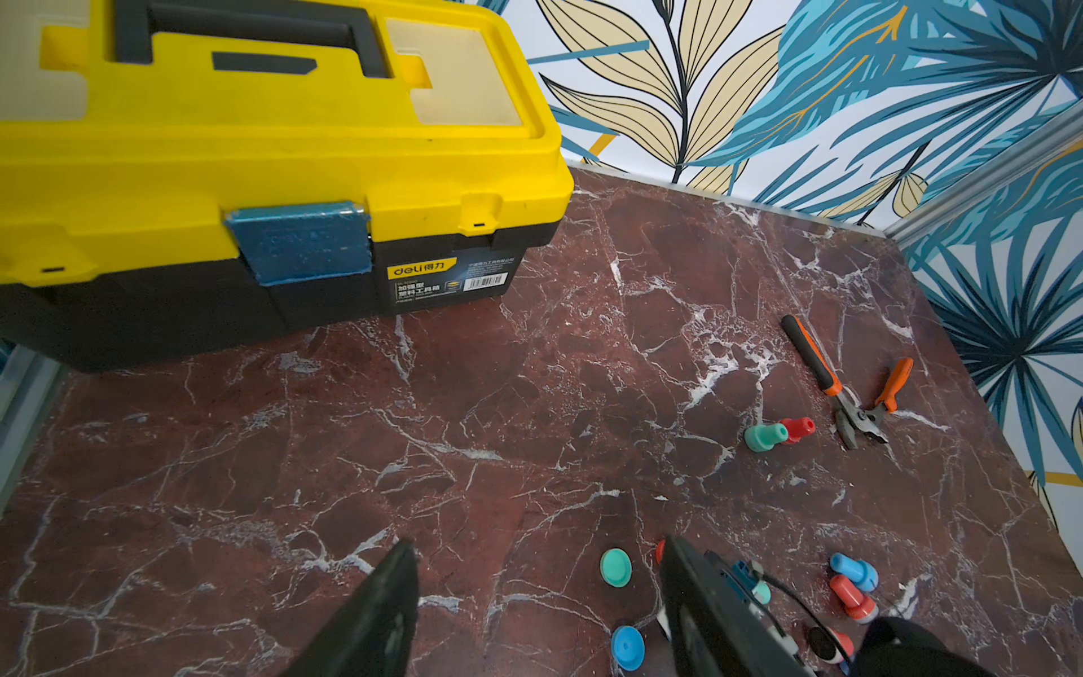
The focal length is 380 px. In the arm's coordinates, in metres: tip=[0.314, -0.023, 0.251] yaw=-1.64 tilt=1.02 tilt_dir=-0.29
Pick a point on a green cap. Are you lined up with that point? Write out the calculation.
Green cap: pixel (615, 560)
Where the gripper would land if it went straight down: (437, 561)
Offset right in the picture ≈ 0.149 m
Offset up in the picture ≈ 0.000 m
Picture right, in the arm's axes = (cos(yaw), sin(yaw)) = (cos(-1.64), sin(-1.64)) = (-0.069, -0.998)
Picture up, in the arm's axes = (-sin(yaw), cos(yaw)) = (0.998, -0.069)
Move = offset right · picture right + offset up · picture up = 0.149 · (-0.069, -0.998) + 0.000 · (0.998, -0.069) = (-0.010, -0.149) m
New position = tip + move = (0.314, -0.023) + (-0.010, -0.149) = (0.304, -0.172) m
Length of the move = √((-0.010)² + (-0.149)²) = 0.149 m
Lined up (within 0.02 m)? 0.149 ≥ 0.02, so no
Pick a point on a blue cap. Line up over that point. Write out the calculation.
Blue cap: pixel (629, 650)
Where the gripper would land if it went straight down: (437, 561)
Offset right in the picture ≈ 0.157 m
Offset up in the picture ≈ -0.058 m
Picture right, in the arm's axes = (cos(yaw), sin(yaw)) = (cos(-1.64), sin(-1.64)) = (-0.069, -0.998)
Picture up, in the arm's axes = (-sin(yaw), cos(yaw)) = (0.998, -0.069)
Move = offset right · picture right + offset up · picture up = 0.157 · (-0.069, -0.998) + (-0.058) · (0.998, -0.069) = (-0.069, -0.153) m
New position = tip + move = (0.314, -0.023) + (-0.069, -0.153) = (0.245, -0.176) m
Length of the move = √((-0.069)² + (-0.153)²) = 0.168 m
Lined up before moving (within 0.02 m)? 0.168 ≥ 0.02, so no
